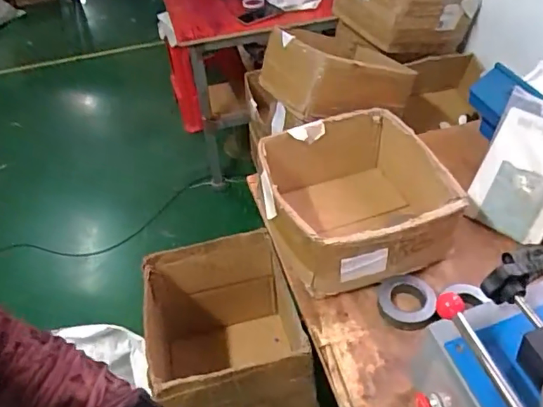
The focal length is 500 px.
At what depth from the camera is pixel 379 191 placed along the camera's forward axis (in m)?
1.127

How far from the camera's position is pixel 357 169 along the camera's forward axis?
1.156 metres

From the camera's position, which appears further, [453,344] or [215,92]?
[215,92]

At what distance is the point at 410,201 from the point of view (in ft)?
3.546

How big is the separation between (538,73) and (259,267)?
80.6 centimetres

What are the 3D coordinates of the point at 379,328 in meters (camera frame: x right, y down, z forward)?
(0.198, 0.230, 0.916)

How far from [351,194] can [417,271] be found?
9.72 inches

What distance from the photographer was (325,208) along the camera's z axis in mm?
1127

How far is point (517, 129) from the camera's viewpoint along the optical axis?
40.45 inches

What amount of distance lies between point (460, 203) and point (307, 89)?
0.521m

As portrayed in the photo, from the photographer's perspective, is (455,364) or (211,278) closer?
(455,364)

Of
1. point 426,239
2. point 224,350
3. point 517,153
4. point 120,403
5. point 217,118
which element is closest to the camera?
point 120,403

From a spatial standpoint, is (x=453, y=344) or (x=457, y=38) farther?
(x=457, y=38)

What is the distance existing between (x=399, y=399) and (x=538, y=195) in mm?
497

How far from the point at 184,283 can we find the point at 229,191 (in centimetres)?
100.5

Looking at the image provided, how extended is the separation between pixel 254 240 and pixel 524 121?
24.05 inches

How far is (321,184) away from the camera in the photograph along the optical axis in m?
1.173

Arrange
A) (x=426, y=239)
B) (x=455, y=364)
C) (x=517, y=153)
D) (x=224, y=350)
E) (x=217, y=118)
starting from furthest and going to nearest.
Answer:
(x=217, y=118) → (x=224, y=350) → (x=517, y=153) → (x=426, y=239) → (x=455, y=364)

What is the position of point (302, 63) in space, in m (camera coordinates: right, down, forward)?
(0.078, -0.349, 1.242)

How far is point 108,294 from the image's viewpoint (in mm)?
1906

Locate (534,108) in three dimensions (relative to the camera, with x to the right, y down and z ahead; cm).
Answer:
(52.8, -19.0, 99.9)

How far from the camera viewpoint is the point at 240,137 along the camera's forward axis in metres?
2.223

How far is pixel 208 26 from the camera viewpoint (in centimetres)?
166.6
